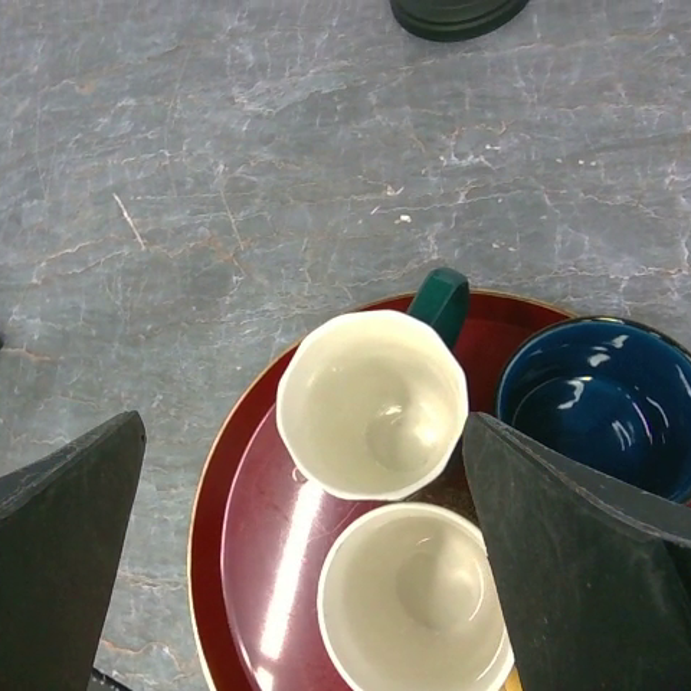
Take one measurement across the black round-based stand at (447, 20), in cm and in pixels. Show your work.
Actual size ~ 8.2 cm
Endpoints: (398, 20), (508, 20)
Size in the image = 508 - 398 = 110 px
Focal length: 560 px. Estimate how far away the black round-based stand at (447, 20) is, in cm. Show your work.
Distance from the camera = focal length * actual size / size in the image = 560 * 8.2 / 110 = 41.7 cm
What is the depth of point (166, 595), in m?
0.367
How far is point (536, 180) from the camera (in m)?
0.368
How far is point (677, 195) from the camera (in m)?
0.337
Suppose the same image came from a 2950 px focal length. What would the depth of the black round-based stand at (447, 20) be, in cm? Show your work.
Distance from the camera = focal length * actual size / size in the image = 2950 * 8.2 / 110 = 219.9 cm
